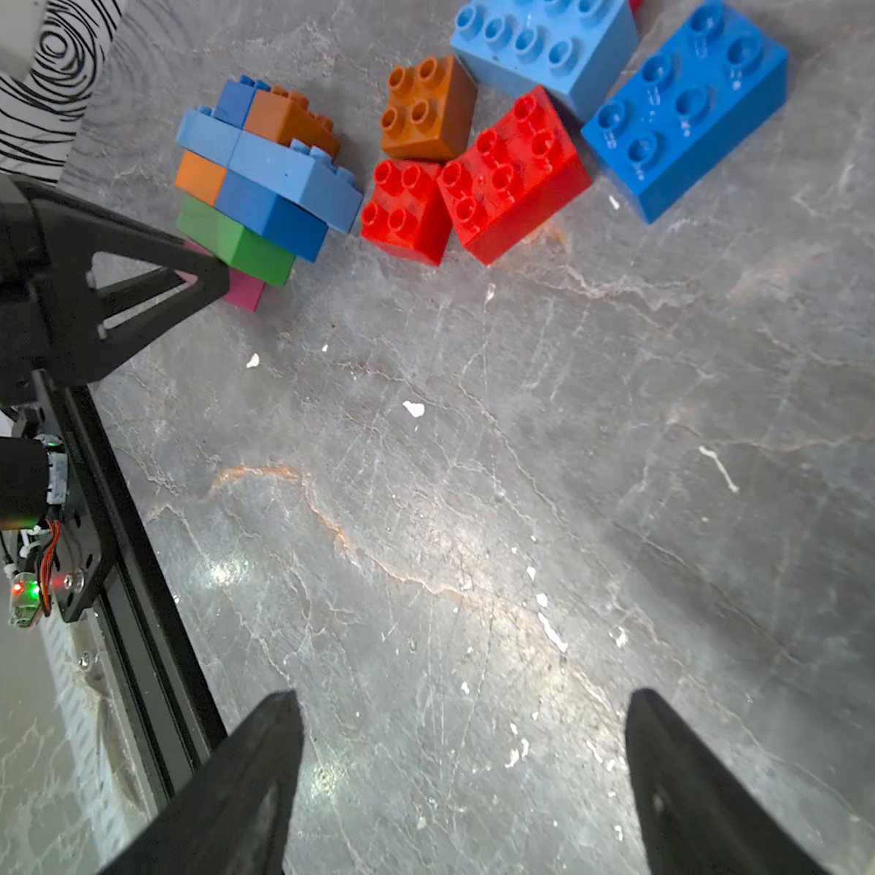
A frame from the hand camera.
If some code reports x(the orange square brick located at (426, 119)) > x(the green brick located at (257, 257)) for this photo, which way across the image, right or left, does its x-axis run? right
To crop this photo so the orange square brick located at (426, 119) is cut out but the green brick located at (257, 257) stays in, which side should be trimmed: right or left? right
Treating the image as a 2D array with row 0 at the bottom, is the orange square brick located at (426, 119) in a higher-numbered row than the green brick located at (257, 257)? yes
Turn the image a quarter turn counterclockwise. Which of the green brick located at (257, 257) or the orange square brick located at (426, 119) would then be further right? the green brick
